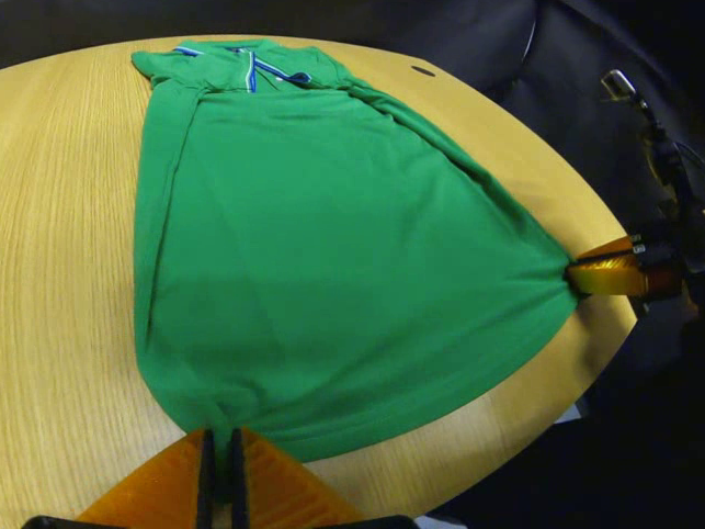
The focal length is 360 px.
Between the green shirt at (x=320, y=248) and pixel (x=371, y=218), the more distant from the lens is pixel (x=371, y=218).
